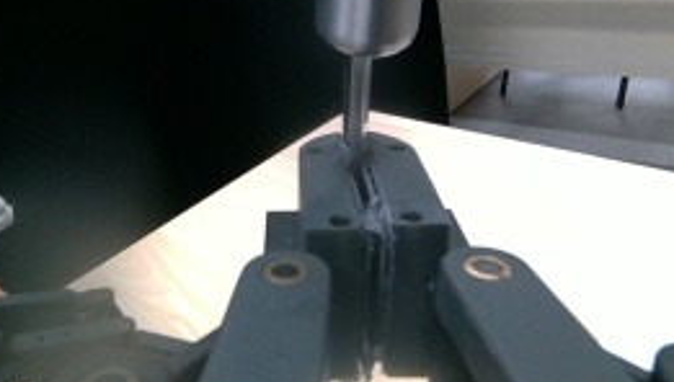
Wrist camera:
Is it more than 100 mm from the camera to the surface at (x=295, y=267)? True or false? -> false
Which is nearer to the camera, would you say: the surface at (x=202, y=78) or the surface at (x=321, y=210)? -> the surface at (x=321, y=210)
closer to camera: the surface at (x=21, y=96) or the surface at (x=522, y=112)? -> the surface at (x=21, y=96)
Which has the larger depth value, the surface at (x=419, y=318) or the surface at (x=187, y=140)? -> the surface at (x=187, y=140)
